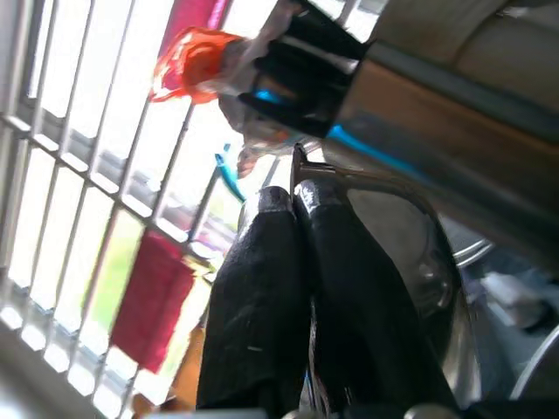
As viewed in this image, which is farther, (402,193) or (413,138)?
(413,138)

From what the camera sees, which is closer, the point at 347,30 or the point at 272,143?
the point at 347,30

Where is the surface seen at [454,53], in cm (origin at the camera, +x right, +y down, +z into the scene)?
(14.8, -12.8, 29.1)

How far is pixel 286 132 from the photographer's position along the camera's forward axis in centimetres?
33.4

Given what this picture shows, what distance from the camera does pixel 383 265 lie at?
62 mm

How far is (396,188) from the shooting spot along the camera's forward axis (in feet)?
0.439

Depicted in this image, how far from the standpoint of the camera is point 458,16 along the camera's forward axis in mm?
299

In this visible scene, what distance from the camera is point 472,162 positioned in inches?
10.27

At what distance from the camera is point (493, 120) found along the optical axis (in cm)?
24.7

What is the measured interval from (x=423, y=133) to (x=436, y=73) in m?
0.044

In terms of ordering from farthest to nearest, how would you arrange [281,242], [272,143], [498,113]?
[272,143]
[498,113]
[281,242]

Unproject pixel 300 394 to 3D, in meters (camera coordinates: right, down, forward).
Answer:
(0.004, 0.034, 0.063)

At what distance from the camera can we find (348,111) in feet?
0.962

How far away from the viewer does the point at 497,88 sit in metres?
0.249

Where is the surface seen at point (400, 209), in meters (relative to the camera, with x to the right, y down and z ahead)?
(0.045, 0.001, 0.129)

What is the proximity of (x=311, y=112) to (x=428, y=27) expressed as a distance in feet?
0.397

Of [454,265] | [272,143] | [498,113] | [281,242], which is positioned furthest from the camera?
[272,143]

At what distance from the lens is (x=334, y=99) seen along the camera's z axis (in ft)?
1.004

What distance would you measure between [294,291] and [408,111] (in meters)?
0.249

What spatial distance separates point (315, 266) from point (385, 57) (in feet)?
0.830

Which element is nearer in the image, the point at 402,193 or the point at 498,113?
the point at 402,193
